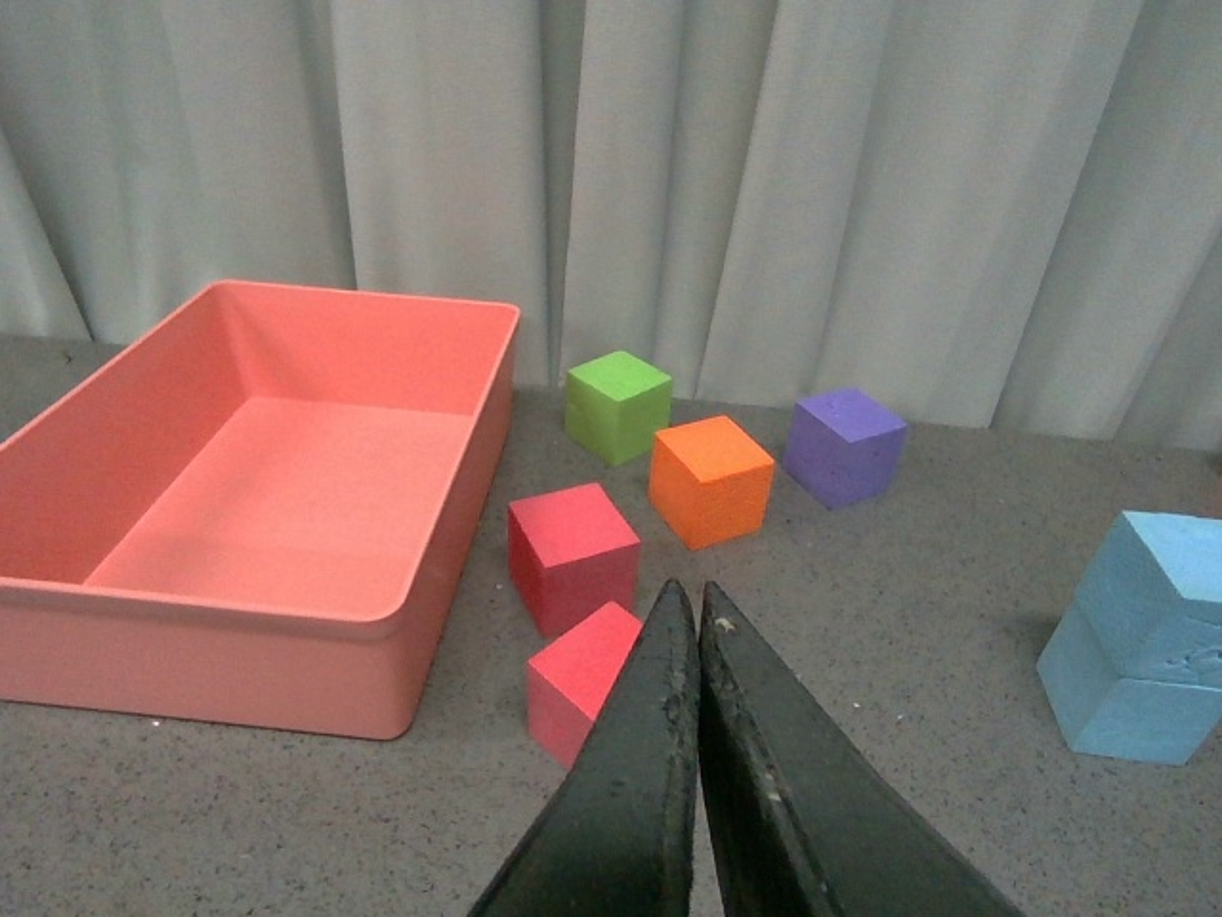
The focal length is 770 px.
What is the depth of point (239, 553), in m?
0.487
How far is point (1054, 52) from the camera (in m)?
0.500
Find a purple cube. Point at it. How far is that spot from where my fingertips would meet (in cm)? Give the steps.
Where the fingertips would meet: pixel (687, 608), depth ~ 10.2 cm
Purple cube: pixel (846, 440), depth ~ 53.0 cm
Forward = object depth - fingertip depth = 53.0 - 10.2 = 42.8 cm
Right of the fingertips ~ 15.4 cm
Down from the fingertips ~ -3.9 cm
Total distance = sqrt(forward**2 + right**2 + down**2) = sqrt(42.8**2 + 15.4**2 + (-3.9)**2) = 45.7 cm
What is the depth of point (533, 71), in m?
0.550
